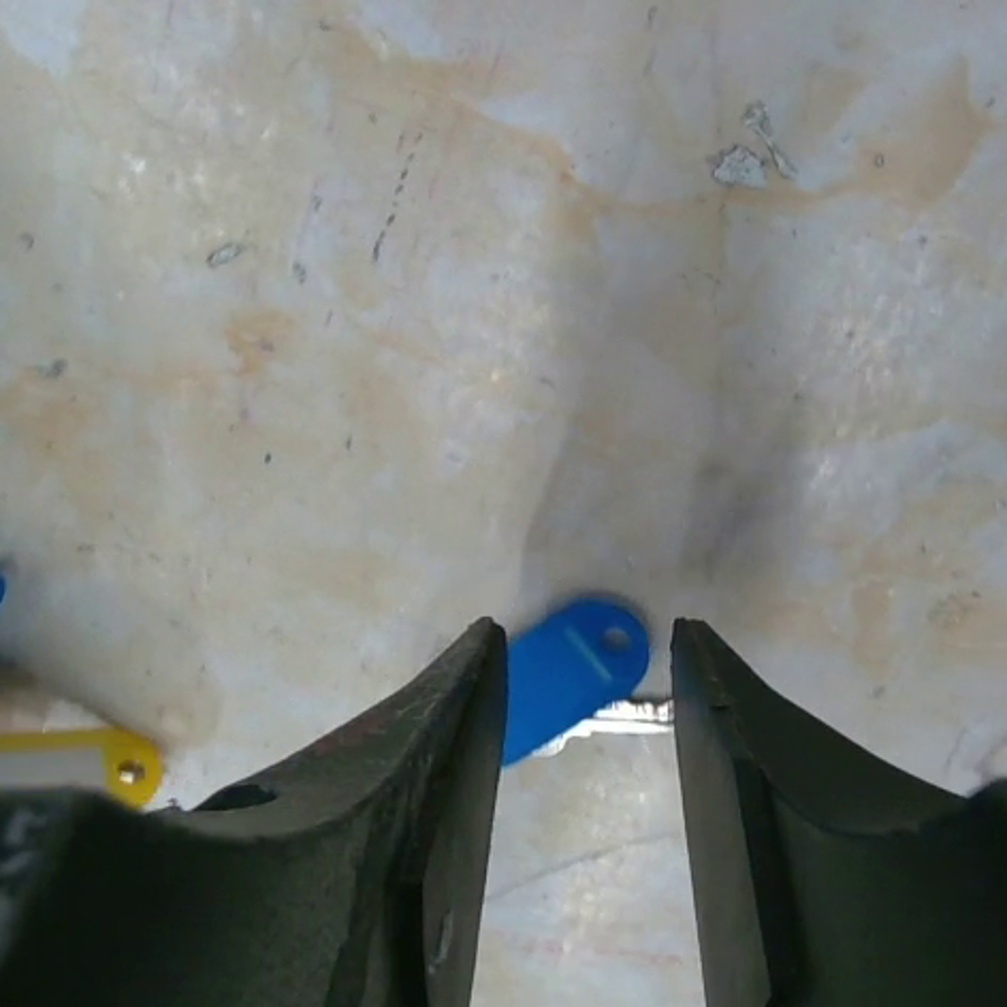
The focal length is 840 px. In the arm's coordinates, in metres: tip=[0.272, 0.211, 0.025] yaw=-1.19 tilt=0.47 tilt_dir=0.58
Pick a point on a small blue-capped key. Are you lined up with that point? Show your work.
Small blue-capped key: at (579, 662)
Where the gripper would land: (600, 598)
Offset right in the picture ≈ -0.003 m
Offset up in the picture ≈ -0.011 m
Picture right, in the arm's axes = (cos(yaw), sin(yaw)) = (cos(-1.19), sin(-1.19)) = (0.372, -0.928)
Picture up, in the arm's axes = (-sin(yaw), cos(yaw)) = (0.928, 0.372)
Move = offset right × picture right + offset up × picture up = -0.003 × (0.372, -0.928) + (-0.011) × (0.928, 0.372) = (-0.011, -0.001) m
Goal = tip + move = (0.272, 0.211) + (-0.011, -0.001) = (0.261, 0.210) m
Distance to move = √((-0.011)² + (-0.001)²) = 0.011 m
Lined up (within 0.02 m)? 0.011 < 0.02, so yes
